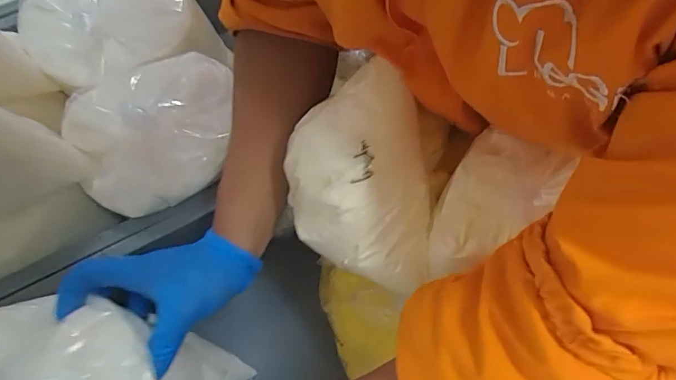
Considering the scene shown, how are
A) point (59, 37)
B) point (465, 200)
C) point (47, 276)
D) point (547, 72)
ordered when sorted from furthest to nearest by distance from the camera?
point (59, 37) > point (47, 276) > point (465, 200) > point (547, 72)

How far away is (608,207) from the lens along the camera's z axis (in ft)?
0.620

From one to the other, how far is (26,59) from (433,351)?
0.537 meters

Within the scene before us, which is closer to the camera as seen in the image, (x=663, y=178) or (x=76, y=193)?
(x=663, y=178)

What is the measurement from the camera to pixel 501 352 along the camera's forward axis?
0.227 metres

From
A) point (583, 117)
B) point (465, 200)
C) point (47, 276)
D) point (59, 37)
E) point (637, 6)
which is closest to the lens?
point (637, 6)

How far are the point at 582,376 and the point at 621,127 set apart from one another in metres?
0.121

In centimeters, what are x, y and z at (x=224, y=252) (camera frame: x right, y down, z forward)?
(-10.1, 5.7, 41.7)

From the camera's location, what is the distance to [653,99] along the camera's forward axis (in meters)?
0.175

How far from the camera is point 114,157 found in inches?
18.40

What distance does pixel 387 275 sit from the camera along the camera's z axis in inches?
14.60

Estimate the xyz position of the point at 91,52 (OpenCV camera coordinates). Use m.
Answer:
(-0.270, -0.152, 0.538)

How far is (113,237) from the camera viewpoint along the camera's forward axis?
1.598 feet

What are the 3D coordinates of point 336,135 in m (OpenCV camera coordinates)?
(0.001, -0.043, 0.355)

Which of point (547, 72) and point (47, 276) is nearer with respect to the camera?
point (547, 72)

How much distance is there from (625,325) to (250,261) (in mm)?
323

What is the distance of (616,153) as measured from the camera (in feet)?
0.644

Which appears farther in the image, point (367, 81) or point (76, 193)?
point (76, 193)

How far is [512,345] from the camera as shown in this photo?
22.3 cm

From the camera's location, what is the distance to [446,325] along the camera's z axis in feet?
0.856

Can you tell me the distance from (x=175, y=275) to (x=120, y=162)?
0.138m

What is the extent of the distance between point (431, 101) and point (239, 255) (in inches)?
8.72

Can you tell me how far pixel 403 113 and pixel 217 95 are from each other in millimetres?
226
